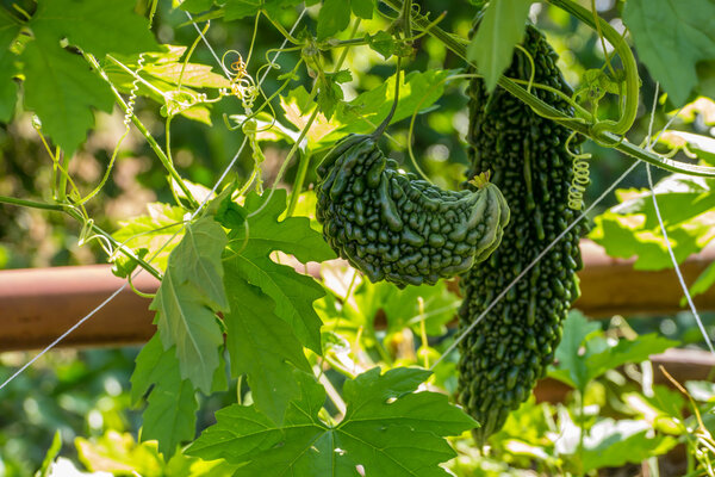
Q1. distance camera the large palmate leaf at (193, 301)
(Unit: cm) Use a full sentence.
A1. The range from the camera to the large palmate leaf at (193, 301) is 57.8 centimeters.

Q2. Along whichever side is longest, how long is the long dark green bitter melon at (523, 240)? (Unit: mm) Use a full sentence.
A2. The object referred to as the long dark green bitter melon at (523, 240) is roughly 250 millimeters long.

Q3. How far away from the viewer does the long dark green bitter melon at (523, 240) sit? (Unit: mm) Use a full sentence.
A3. Measured from the camera, the long dark green bitter melon at (523, 240) is 687 millimeters away.

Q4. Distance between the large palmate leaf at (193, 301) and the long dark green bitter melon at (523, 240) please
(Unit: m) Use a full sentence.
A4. Going straight from the large palmate leaf at (193, 301) to the long dark green bitter melon at (523, 240) covers 0.219 meters.

